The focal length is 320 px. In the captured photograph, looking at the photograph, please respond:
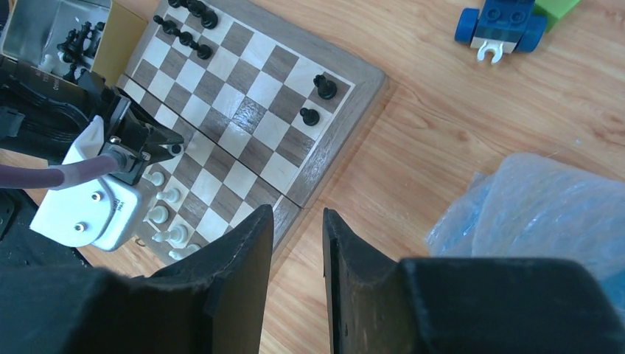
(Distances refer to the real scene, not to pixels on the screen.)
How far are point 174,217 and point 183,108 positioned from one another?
0.396 feet

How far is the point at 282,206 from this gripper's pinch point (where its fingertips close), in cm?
15.3

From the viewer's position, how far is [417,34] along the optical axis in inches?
11.57

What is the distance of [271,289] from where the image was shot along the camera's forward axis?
1.072ft

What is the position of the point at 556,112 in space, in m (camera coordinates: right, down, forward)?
(0.200, -0.051, 0.253)

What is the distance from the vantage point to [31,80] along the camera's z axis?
19.5cm

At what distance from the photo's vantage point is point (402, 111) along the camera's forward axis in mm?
294

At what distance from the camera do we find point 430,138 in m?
0.284

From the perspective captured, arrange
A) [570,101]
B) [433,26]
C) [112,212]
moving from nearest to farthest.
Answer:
[112,212] < [570,101] < [433,26]

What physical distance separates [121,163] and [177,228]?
17.9 centimetres

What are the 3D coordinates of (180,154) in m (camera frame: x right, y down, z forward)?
(-0.141, -0.023, 0.346)

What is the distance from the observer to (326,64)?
0.297 metres

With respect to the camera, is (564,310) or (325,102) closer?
(564,310)

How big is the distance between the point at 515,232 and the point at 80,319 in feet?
0.610

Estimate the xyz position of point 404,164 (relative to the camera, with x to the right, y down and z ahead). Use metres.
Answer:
(0.087, -0.010, 0.291)

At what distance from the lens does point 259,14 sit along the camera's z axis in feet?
1.069

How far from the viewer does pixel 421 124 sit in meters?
0.287

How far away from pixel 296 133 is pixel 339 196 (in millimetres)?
73

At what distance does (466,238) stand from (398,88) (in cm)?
14.7

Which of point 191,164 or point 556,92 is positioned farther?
point 191,164

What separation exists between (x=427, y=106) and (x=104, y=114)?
0.256 m

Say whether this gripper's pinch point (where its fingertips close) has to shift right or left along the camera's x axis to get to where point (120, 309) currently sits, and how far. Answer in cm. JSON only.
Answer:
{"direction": "left", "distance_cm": 1.8}

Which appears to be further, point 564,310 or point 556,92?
point 556,92

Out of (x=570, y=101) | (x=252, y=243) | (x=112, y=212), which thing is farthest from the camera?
(x=570, y=101)

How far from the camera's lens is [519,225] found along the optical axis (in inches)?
6.43

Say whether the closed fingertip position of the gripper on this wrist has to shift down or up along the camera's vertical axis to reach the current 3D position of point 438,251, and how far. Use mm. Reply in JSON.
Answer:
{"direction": "down", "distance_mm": 44}

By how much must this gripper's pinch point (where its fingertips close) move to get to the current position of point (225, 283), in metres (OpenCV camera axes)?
(-0.013, 0.006, -0.078)
